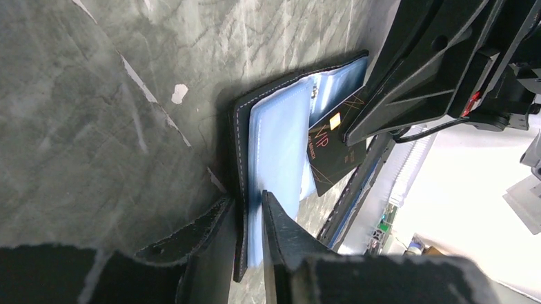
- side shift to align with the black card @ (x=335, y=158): 6.1 cm right
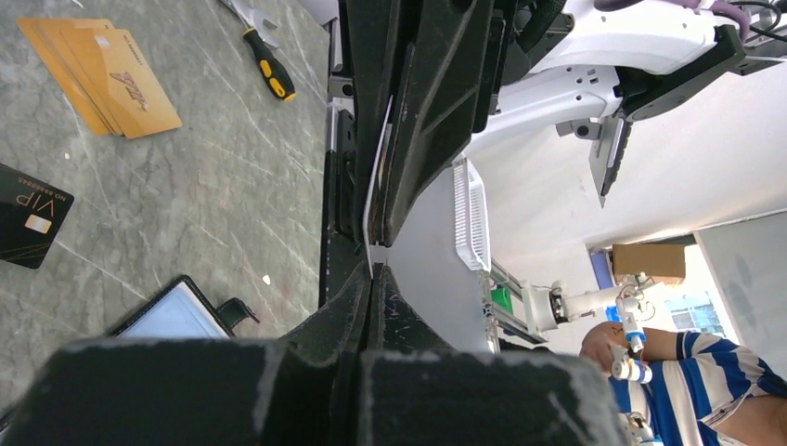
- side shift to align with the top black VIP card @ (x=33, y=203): 21.3 cm left
